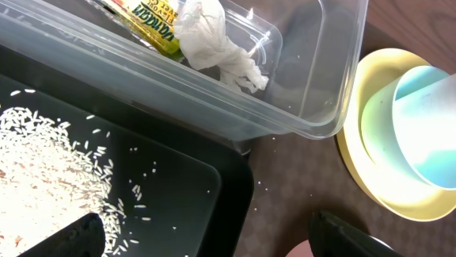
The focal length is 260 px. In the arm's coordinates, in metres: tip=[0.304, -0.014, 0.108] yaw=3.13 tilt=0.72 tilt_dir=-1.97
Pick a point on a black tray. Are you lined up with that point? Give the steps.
Black tray: at (180, 190)
Where the gripper would land if it went straight down: (157, 204)
Offset right in the image ≈ 0.018 m
Offset up in the image ≈ 0.011 m
Image right, in the arm's axes = (cos(yaw), sin(yaw)) = (cos(3.13), sin(3.13)) = (-1.000, 0.012)
Image up, in the arm's axes = (-sin(yaw), cos(yaw)) = (-0.012, -1.000)
Move = offset right * image right + offset up * image up = 0.018 * (-1.000, 0.012) + 0.011 * (-0.012, -1.000) = (-0.018, -0.011) m
Goal = tip + move = (0.304, -0.014) + (-0.018, -0.011) = (0.286, -0.025) m
Distance to move = sqrt((-0.018)^2 + (-0.011)^2) = 0.021 m
Lined up (within 0.02 m)? 0.021 >= 0.02, so no
